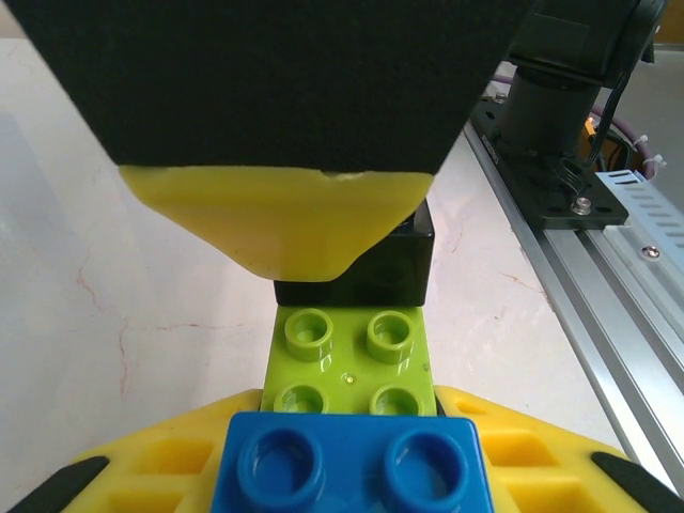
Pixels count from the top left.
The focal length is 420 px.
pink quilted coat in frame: Nope
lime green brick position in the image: (351, 358)
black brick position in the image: (369, 273)
